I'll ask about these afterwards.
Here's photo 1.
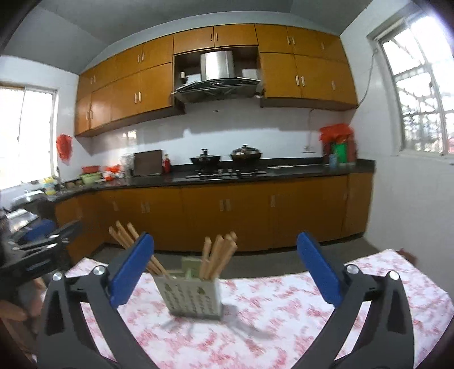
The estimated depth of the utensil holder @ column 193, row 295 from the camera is 0.29 meters.
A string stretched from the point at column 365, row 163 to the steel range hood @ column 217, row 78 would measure 1.77 meters.
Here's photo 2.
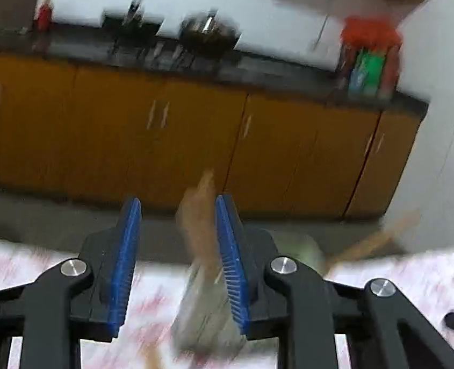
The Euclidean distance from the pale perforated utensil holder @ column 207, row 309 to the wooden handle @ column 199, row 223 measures 0.13 meters.
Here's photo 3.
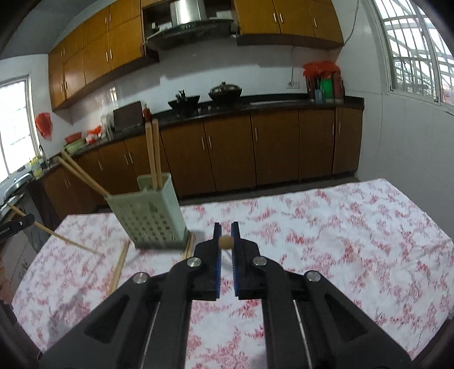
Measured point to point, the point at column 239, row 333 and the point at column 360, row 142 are 1.93 meters apart.
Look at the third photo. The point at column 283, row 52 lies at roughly 1.46 meters from the camera.
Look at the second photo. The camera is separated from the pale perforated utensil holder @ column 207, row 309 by 0.32 meters.
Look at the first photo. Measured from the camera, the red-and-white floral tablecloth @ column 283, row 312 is 0.31 meters away.
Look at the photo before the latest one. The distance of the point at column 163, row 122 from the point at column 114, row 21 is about 0.53 meters.
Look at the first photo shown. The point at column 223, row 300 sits 0.38 meters from the camera.
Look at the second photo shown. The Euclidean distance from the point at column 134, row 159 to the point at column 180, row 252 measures 0.47 meters.
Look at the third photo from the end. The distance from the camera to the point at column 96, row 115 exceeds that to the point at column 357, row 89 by 0.30 meters.
